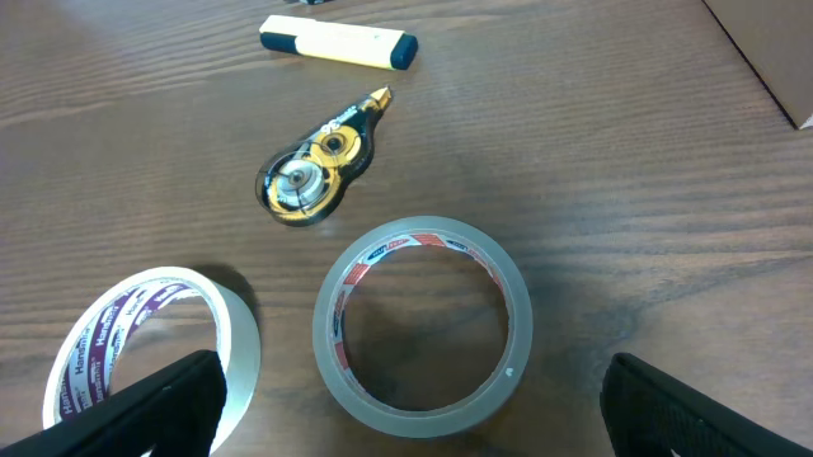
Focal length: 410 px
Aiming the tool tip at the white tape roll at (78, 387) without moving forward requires 15.4 cm left and 7.8 cm down.
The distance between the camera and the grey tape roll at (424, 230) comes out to 19.3 cm.
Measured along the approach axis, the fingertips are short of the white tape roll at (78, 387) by 6.7 cm.
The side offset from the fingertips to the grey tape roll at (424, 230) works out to 0.8 cm right.
